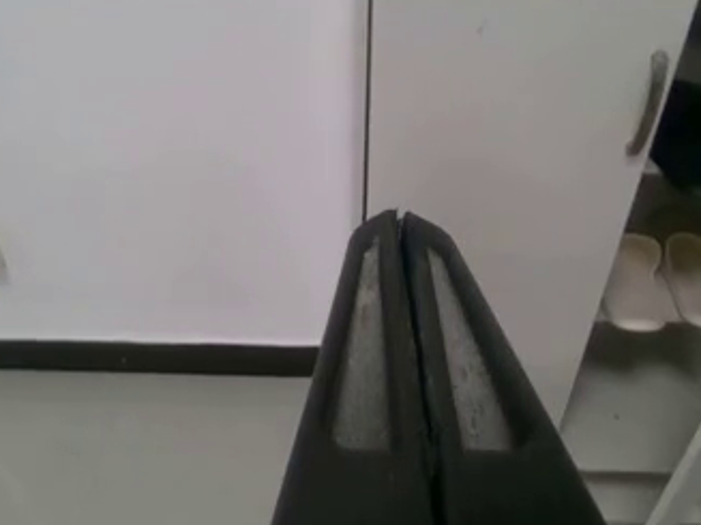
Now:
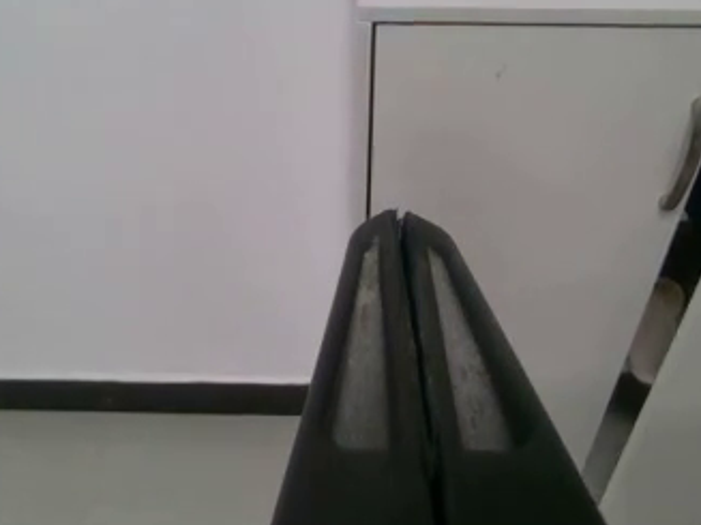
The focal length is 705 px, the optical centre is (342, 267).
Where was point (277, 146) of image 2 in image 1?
[285, 114]
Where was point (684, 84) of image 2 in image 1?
[643, 39]
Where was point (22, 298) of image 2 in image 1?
[45, 260]
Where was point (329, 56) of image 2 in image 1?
[332, 29]
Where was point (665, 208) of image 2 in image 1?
[630, 154]
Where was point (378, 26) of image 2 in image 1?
out of view
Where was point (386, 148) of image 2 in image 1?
[383, 96]
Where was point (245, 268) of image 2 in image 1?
[254, 232]
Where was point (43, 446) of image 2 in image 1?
[63, 403]
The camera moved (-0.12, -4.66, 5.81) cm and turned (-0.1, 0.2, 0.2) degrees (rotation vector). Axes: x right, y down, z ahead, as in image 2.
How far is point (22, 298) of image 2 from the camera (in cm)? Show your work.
Same point in image 1: (45, 260)
Lens distortion: small
With the camera's turn undone = (45, 260) rotated by (0.1, -0.2, -0.2) degrees = (42, 260)
Shift in y = 260 − 298 = -38 px
Pixels from centre = 260 − 267 = -7 px
Depth = (focal length × move down − pixels from centre × move ahead) ÷ shift = (705 × (-4.66) − (-7) × 5.81) ÷ (-38) = (-3285.3 − (-40.67)) ÷ (-38) = -3244.63 ÷ (-38) = 85.4 cm
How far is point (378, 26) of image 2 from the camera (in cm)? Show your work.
Same point in image 1: out of view, so can't triangulate
Estimated depth ≈ 37.3 cm
